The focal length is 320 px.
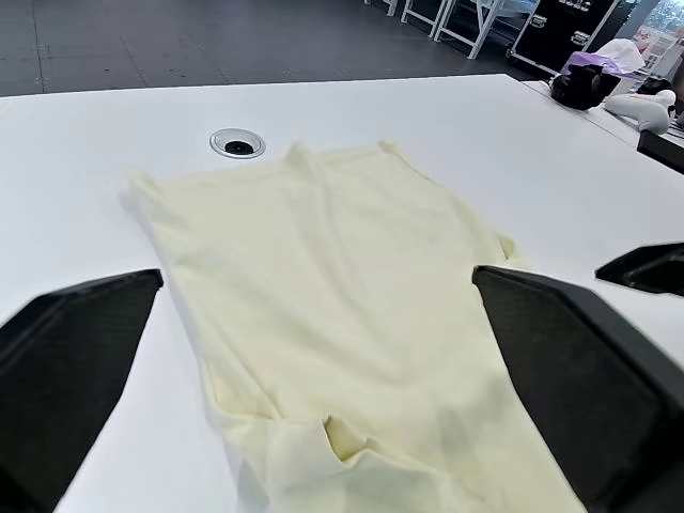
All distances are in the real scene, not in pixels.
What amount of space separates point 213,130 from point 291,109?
0.409 ft

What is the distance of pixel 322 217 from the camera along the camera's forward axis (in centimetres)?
32.1

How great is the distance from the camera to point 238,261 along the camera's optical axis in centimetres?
26.5

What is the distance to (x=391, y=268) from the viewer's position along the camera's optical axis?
0.987 feet

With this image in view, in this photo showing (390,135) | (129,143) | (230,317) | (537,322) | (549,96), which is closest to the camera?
(537,322)

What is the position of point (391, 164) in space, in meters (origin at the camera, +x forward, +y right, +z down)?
(0.416, 0.064, -0.140)

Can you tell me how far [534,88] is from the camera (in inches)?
31.12

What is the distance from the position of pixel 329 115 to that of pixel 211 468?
0.441 meters

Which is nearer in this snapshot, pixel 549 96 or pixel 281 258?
pixel 281 258

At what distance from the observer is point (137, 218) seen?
273mm

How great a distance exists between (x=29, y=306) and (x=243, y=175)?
29.5cm

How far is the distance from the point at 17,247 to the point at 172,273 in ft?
0.362

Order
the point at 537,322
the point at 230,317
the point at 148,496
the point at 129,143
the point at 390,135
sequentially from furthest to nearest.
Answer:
1. the point at 390,135
2. the point at 129,143
3. the point at 230,317
4. the point at 148,496
5. the point at 537,322

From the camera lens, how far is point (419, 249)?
0.326 m

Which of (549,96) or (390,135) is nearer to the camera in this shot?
(390,135)

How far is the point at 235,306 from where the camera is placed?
239 mm

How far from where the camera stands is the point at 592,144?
62.7cm

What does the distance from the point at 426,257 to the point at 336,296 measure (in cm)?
11.2

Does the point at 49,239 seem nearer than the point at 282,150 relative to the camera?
Yes

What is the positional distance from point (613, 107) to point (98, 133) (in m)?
1.046

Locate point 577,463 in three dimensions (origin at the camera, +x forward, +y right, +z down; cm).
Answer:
(5.9, 4.3, 3.5)

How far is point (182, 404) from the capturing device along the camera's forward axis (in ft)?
0.632

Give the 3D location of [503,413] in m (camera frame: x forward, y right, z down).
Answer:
(0.233, 0.116, 0.101)
